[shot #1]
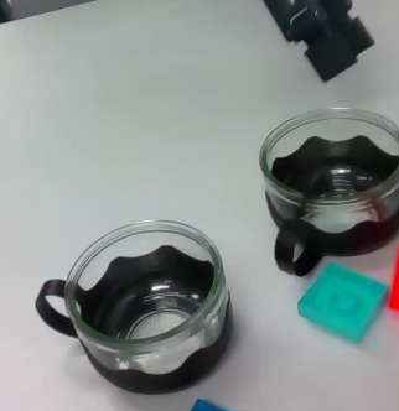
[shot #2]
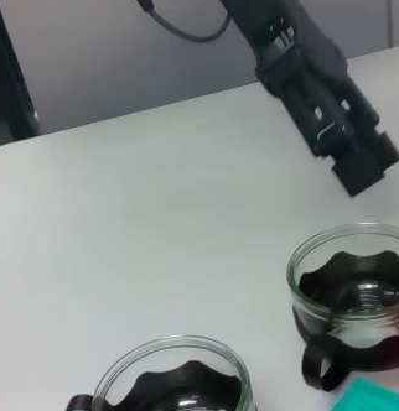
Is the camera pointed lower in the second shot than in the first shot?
No.

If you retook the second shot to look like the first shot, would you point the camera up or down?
Down.

